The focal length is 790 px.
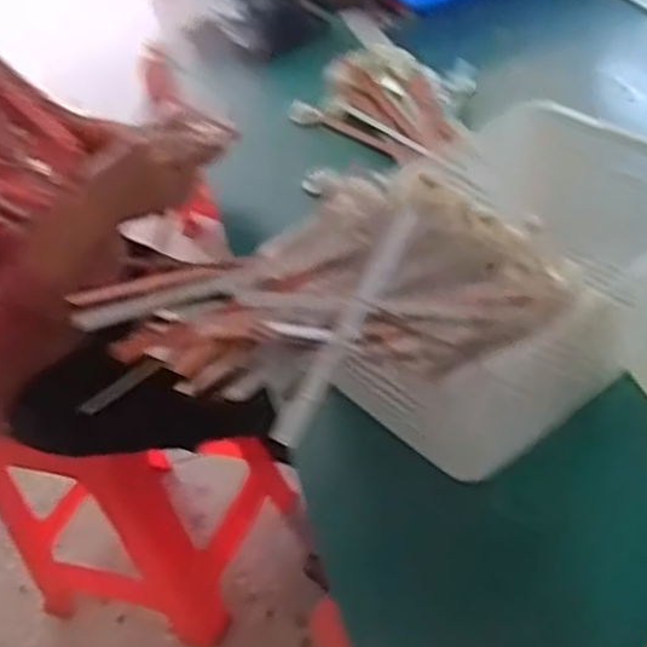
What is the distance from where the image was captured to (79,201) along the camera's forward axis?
862 mm

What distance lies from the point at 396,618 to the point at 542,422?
20.4cm

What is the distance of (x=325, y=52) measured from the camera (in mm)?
1386

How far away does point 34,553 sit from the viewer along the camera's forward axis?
148.6 cm

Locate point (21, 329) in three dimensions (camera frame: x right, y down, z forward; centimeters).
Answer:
(-30.4, 1.2, 89.7)

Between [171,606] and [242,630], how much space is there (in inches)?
5.15

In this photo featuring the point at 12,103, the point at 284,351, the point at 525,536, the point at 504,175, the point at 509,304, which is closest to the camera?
the point at 284,351

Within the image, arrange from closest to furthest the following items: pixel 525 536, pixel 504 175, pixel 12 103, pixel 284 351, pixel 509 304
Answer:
pixel 284 351 → pixel 509 304 → pixel 525 536 → pixel 504 175 → pixel 12 103

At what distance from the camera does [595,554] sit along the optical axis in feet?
2.002

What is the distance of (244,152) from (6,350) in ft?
2.122

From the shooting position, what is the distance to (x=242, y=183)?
1.365 metres

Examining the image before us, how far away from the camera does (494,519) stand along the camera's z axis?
2.098ft

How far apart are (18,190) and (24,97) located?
107 mm

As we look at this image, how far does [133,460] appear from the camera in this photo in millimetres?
1315

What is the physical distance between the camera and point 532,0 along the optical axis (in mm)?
1455

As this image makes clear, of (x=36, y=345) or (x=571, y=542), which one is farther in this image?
(x=36, y=345)

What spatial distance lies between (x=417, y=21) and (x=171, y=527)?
1.002m

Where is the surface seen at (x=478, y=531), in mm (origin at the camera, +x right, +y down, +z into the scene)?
(131, 176, 641)

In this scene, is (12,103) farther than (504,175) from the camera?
Yes

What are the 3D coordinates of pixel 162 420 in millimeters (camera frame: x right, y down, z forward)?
(-245, 159, 1312)

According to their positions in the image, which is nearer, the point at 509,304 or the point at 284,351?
the point at 284,351

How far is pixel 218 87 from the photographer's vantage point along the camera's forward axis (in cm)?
145.0

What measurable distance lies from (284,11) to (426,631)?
107.4 cm
